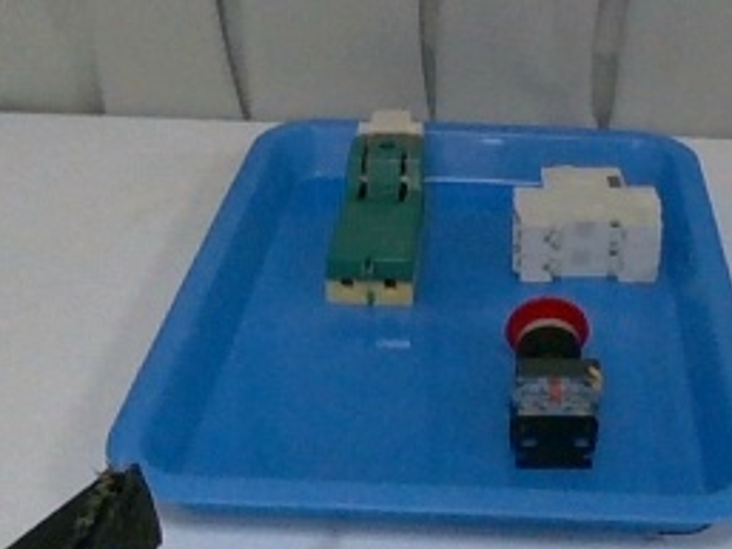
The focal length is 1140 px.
The camera is separated from the button at (553, 382) by 475 mm.
The camera sees pixel (505, 288) at a depth of 593 mm.
The 3D distance between the button at (553, 382) and pixel (405, 356) comes to 95 mm.
Looking through the camera, pixel (707, 402) is about 491 mm away.
